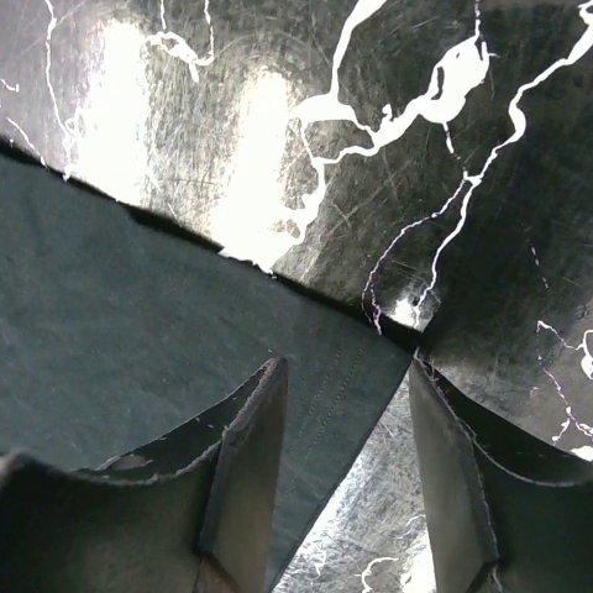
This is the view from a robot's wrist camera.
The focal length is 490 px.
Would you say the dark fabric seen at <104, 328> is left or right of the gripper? left
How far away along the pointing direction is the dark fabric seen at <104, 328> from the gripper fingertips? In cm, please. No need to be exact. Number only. 3
